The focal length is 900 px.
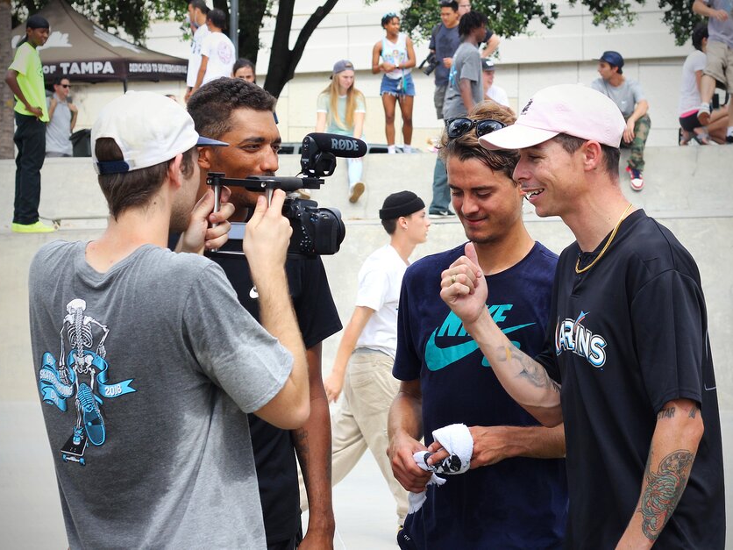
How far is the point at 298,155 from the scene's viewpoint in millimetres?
13560

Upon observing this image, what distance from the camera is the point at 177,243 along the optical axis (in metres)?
2.76

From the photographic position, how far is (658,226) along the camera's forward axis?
2264mm

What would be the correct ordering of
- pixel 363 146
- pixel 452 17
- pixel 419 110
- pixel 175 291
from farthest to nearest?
pixel 419 110, pixel 452 17, pixel 363 146, pixel 175 291

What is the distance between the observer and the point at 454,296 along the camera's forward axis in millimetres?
2583

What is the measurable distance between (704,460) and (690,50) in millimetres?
23891

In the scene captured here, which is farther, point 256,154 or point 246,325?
point 256,154

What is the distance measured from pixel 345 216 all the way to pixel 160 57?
312 inches

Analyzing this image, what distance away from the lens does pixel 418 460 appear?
2.74 metres

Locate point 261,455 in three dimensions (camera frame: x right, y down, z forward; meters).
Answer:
(-0.31, 0.54, 2.70)

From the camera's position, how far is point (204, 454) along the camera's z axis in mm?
2101

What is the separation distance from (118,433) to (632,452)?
122 cm

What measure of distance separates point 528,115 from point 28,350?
8861 millimetres

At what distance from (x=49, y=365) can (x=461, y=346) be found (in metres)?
1.25

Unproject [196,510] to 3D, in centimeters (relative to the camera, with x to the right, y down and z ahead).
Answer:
(-39, 54, 206)

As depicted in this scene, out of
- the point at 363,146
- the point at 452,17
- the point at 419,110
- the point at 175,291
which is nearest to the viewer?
the point at 175,291

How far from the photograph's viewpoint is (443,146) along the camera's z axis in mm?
3014

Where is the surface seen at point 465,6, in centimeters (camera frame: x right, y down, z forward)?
(132, -360, 1212)

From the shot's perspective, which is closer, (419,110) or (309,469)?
(309,469)

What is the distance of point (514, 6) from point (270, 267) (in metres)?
19.7

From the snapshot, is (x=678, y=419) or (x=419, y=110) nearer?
(x=678, y=419)

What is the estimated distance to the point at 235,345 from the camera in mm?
2035

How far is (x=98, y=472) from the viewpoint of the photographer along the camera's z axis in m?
2.11
